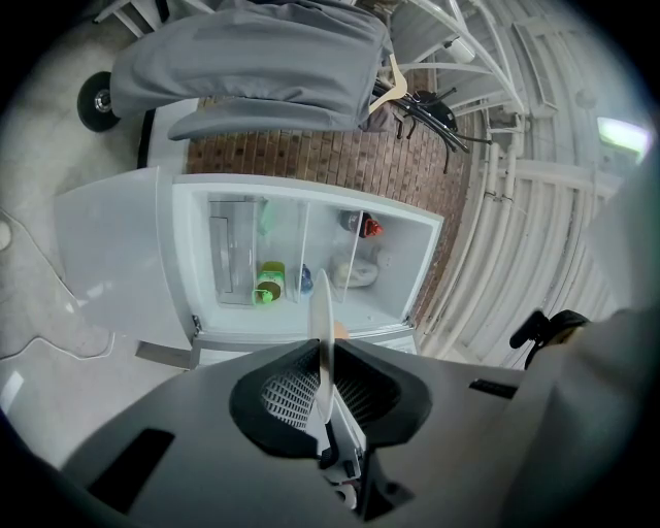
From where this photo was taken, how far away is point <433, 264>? 48.3 cm.
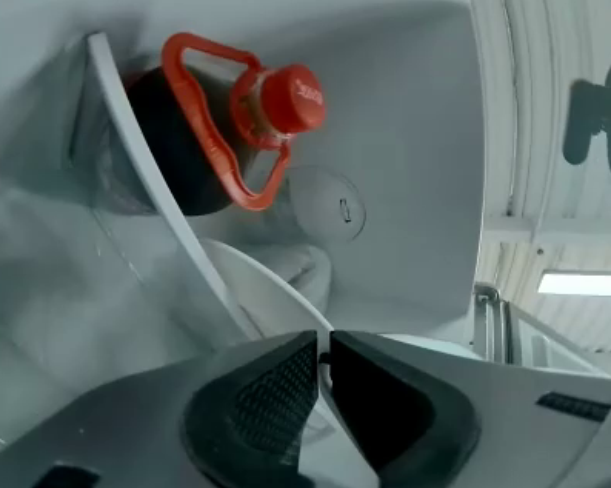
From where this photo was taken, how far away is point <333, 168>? 27.8 cm.
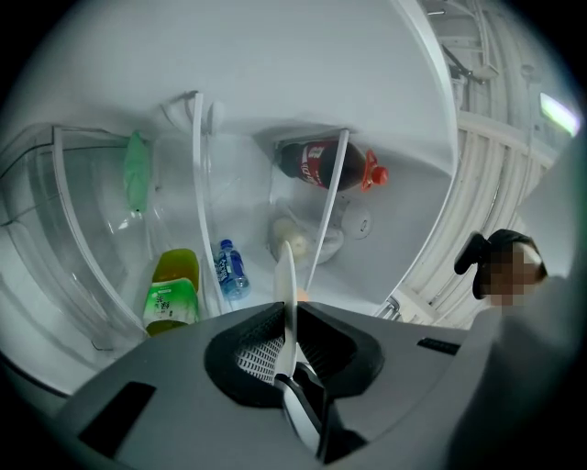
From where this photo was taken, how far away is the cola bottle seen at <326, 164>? 23.3 cm.
